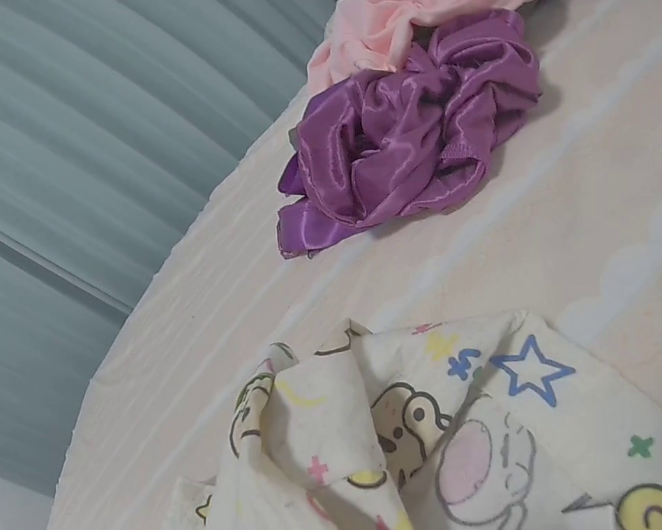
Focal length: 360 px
Taking depth into account, the surface at (x=47, y=279) and the surface at (x=28, y=115) are 68.8 cm apart.
Taking depth into account, the surface at (x=630, y=509) and the surface at (x=401, y=137) are 18.6 cm apart.
Taking depth into account, the surface at (x=367, y=303) and the surface at (x=378, y=380) are 7.9 cm apart.
In the depth comparison of the surface at (x=247, y=153) and the surface at (x=378, y=380), the closer one is the surface at (x=378, y=380).
